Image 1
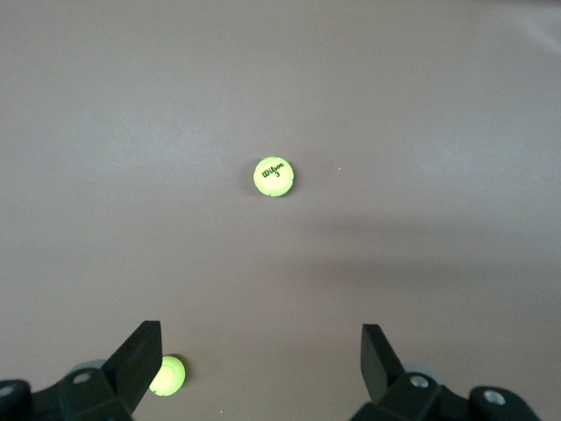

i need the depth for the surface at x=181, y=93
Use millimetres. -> Around 616 mm
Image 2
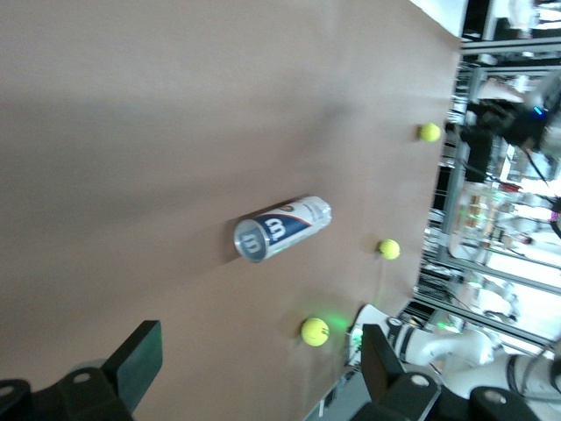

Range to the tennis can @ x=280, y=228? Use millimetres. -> Around 594 mm
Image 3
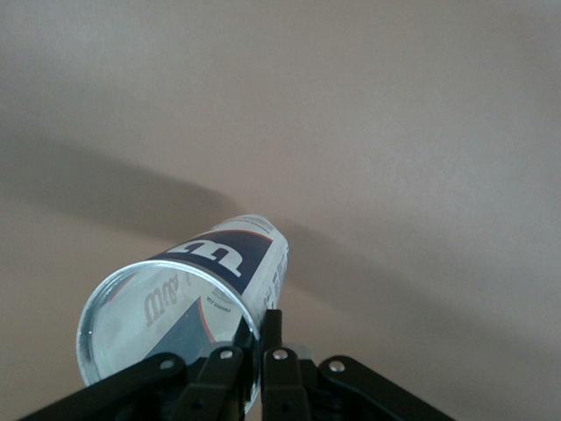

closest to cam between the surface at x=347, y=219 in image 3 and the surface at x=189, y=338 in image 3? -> The surface at x=189, y=338 in image 3
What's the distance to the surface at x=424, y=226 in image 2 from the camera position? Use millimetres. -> Around 1620 mm
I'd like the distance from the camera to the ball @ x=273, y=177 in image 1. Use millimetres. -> Around 572 mm
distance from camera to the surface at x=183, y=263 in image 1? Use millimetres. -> Around 646 mm
